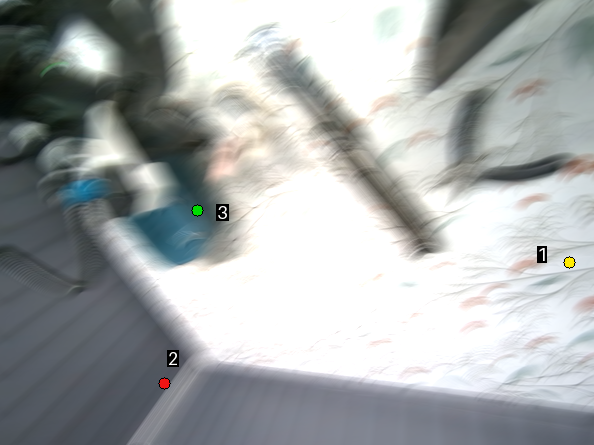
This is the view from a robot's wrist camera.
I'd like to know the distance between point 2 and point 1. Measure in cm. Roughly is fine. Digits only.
91
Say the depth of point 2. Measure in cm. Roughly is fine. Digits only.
73
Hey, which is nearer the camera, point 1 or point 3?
point 1
